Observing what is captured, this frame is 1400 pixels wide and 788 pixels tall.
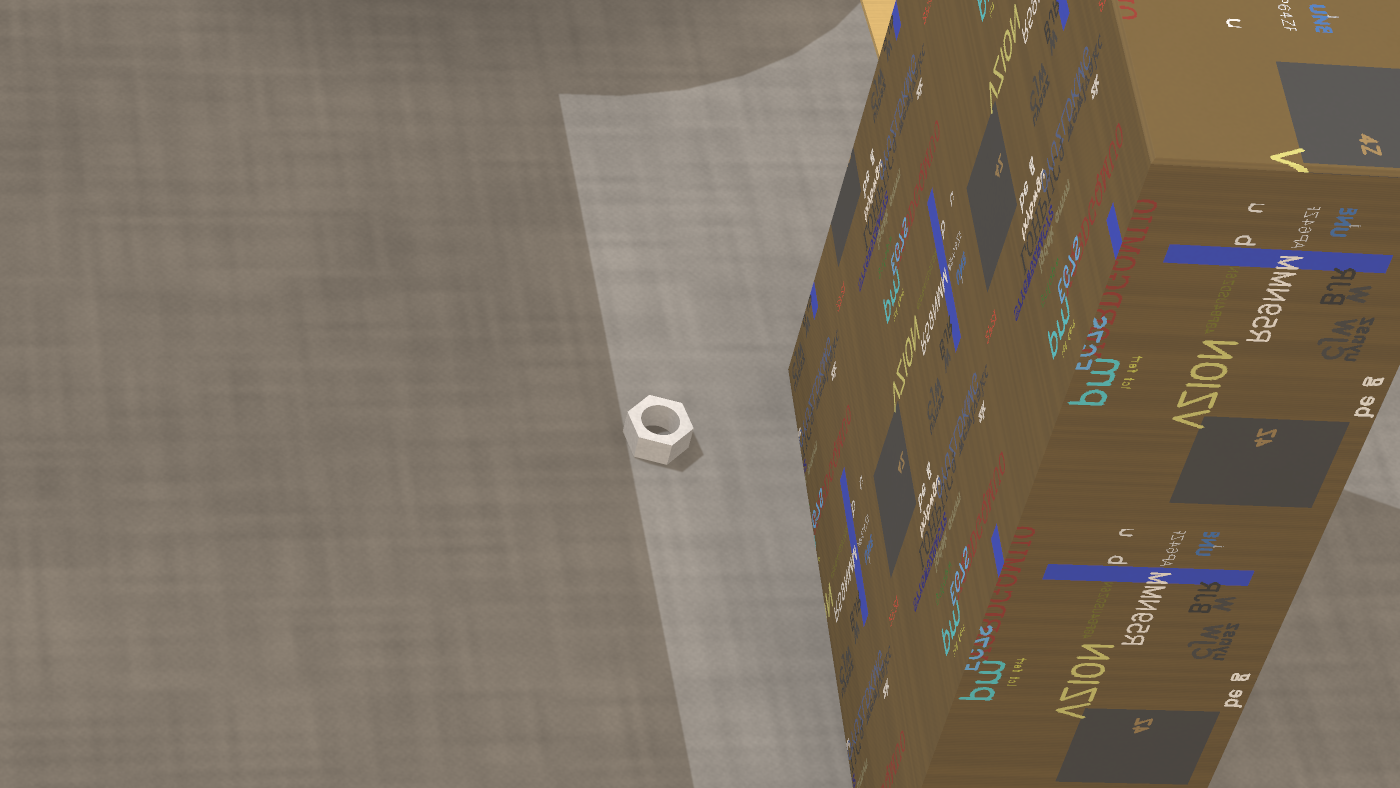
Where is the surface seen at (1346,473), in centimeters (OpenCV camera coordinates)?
(11.5, 1.4, 74.0)

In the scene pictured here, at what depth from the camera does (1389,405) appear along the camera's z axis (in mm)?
956

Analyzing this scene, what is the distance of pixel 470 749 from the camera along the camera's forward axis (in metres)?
0.844

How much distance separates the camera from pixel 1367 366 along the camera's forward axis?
28.29 inches

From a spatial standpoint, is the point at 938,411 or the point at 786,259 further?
the point at 786,259

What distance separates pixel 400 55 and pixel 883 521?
20.3cm

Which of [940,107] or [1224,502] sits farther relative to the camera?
[940,107]

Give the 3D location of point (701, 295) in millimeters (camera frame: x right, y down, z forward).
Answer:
(0, -22, 940)

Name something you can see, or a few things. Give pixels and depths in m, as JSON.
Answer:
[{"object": "nut", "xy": [663, 418], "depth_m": 0.909}]

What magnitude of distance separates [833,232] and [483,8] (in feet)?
0.458

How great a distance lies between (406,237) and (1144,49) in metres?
0.283

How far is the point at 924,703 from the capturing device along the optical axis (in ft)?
2.627

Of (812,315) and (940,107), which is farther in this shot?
(812,315)

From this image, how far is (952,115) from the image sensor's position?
0.798m

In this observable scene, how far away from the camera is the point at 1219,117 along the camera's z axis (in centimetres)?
68.3

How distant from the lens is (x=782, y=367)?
0.930m

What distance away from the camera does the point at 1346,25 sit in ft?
2.311

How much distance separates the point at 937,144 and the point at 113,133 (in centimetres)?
22.3
